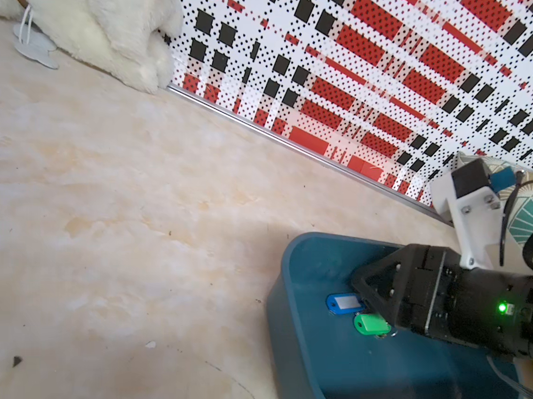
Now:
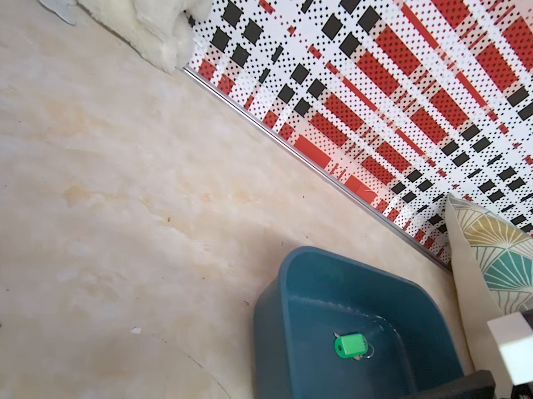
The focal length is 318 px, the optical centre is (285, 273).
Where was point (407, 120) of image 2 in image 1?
[400, 85]
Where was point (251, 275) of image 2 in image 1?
[259, 272]
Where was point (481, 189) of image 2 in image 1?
[492, 140]
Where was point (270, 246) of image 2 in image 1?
[275, 240]
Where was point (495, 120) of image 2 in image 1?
[494, 63]
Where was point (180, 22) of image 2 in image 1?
[155, 42]
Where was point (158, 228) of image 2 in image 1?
[160, 243]
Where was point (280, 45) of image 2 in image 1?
[256, 41]
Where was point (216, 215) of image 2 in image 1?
[217, 220]
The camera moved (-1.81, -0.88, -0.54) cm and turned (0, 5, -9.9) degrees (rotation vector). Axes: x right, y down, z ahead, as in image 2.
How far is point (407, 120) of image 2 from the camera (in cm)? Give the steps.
Match in image 1: (400, 85)
Lens distortion: small, but non-square pixels can throw off triangulation
Estimated depth ≈ 49.2 cm
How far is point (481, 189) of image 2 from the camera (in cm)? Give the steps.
Match in image 1: (492, 140)
Lens distortion: small, but non-square pixels can throw off triangulation
Estimated depth ≈ 57.1 cm
